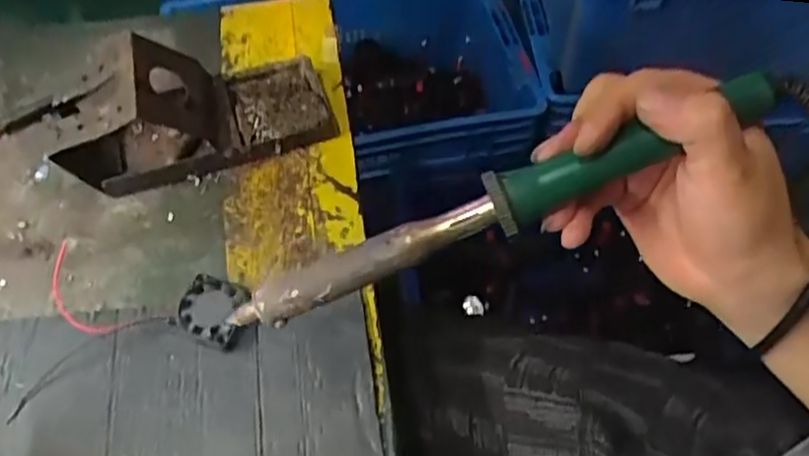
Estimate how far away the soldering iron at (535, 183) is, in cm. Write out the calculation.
Edges: (238, 325), (771, 75)
Physical span across the view ≈ 26.2 cm
Apparent span = √((771 - 238)² + (325 - 75)²) = 589 px
Focal length ≈ 700 px
Depth = focal length × physical span / apparent span = 700 × 26.2 / 589 = 31.1 cm
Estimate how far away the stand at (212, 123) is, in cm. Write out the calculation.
Edges: (49, 158), (321, 82)
Physical span across the view ≈ 19.1 cm
Apparent span = √((321 - 49)² + (158 - 82)²) = 282 px
Depth = focal length × physical span / apparent span = 700 × 19.1 / 282 = 47.4 cm
